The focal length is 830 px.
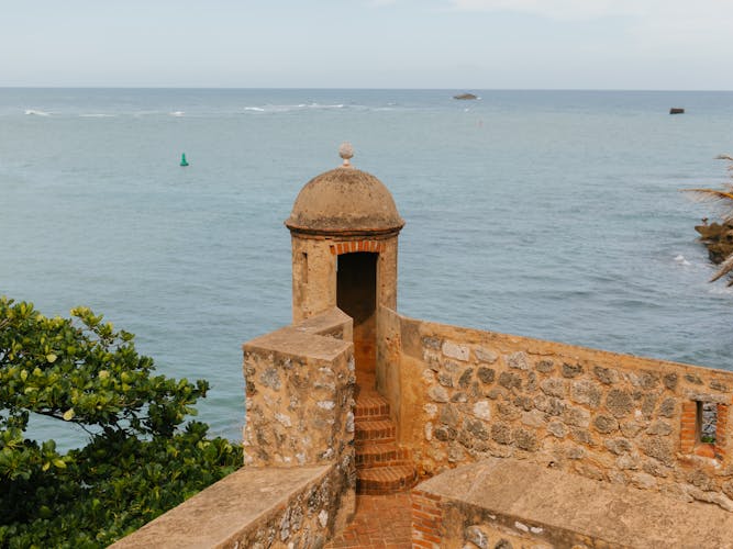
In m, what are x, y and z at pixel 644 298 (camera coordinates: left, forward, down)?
(-13.89, 41.35, 1.18)

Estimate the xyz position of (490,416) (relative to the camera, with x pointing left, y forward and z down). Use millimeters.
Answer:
(-1306, 8708, 1497)

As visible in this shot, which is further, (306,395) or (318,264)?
(318,264)

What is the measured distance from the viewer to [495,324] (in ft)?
122

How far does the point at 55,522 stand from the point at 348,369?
348 cm

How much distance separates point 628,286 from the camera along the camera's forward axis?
144ft

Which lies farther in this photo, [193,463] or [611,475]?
[193,463]

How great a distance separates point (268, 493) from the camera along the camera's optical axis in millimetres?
6818

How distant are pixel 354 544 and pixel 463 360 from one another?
222 cm

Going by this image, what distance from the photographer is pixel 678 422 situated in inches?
297

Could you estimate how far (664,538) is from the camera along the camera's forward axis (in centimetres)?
440

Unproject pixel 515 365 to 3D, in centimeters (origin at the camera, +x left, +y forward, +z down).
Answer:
(-152, 843, 92)

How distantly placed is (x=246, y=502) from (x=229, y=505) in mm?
141

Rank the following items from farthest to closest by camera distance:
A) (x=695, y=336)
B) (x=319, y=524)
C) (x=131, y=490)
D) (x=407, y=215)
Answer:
(x=407, y=215) → (x=695, y=336) → (x=131, y=490) → (x=319, y=524)

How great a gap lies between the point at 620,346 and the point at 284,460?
94.0 feet

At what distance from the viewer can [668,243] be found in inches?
2111

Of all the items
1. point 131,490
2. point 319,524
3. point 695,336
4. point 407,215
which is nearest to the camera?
point 319,524

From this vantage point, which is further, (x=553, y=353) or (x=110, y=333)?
(x=110, y=333)

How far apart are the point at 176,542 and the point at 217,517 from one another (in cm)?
46

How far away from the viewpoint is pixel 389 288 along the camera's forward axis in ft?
35.5

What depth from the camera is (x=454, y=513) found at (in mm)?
4960

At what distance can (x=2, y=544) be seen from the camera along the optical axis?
8163mm

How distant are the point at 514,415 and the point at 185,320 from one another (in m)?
29.1
